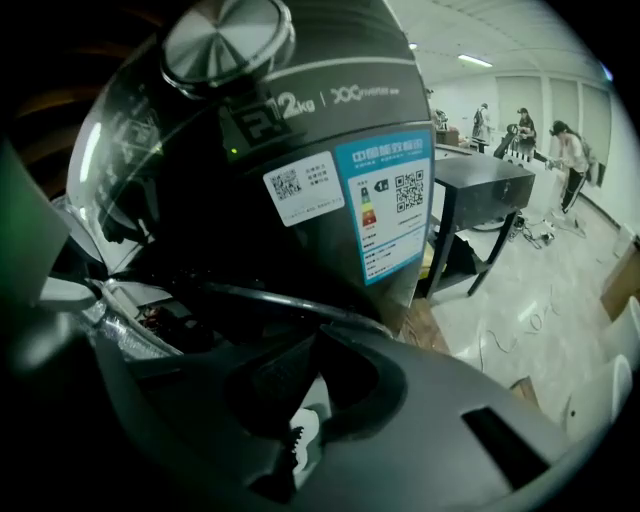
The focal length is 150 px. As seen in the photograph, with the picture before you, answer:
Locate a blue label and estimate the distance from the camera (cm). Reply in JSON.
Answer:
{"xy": [384, 206], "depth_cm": 9.3}

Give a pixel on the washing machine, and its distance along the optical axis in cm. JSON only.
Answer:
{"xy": [299, 131], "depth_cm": 6.3}

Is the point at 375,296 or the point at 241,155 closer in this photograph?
the point at 241,155

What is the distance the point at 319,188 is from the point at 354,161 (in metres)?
0.025

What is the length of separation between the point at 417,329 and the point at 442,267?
0.949 ft

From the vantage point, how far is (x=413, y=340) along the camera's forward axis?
52.7cm

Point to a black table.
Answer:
(480, 191)

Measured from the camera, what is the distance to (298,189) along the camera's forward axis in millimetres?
80

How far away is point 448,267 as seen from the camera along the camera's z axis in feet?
2.102

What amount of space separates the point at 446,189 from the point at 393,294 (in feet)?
1.247

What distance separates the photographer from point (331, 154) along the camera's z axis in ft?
0.235

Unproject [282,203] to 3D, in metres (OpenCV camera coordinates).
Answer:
(-0.021, -0.029, 0.083)

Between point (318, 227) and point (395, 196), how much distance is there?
0.056m

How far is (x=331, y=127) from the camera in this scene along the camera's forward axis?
6.4 cm

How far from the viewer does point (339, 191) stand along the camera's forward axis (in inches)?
3.30

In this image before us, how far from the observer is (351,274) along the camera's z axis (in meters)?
0.123

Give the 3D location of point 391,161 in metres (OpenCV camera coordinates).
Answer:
(0.043, -0.056, 0.077)

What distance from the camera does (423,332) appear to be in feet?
1.752

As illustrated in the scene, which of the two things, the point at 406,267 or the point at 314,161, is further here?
the point at 406,267

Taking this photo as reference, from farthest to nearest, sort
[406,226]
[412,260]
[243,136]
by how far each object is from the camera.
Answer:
[412,260], [406,226], [243,136]

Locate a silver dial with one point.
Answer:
[224,34]
